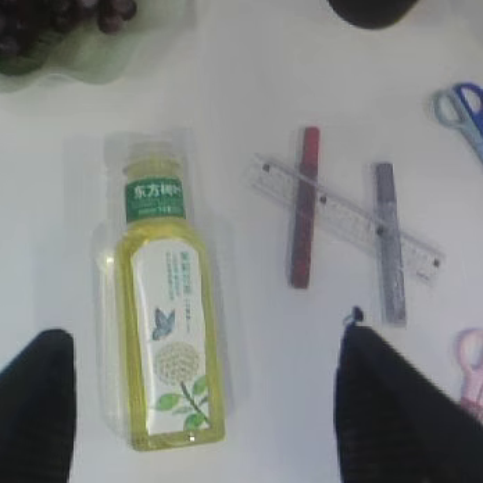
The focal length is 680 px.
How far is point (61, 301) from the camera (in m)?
0.472
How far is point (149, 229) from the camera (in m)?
0.443
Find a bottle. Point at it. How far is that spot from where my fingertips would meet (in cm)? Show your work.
Where the fingertips would meet: at (208, 375), depth ≈ 12.0 cm
Bottle: at (164, 294), depth ≈ 42.6 cm
Forward = object depth - fingertip depth = 42.6 - 12.0 = 30.6 cm
Right of the fingertips ≈ -2.2 cm
Down from the fingertips ≈ 3.0 cm
Total distance = √(forward² + right² + down²) = √(30.6² + (-2.2)² + 3.0²) = 30.8 cm
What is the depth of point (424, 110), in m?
0.573
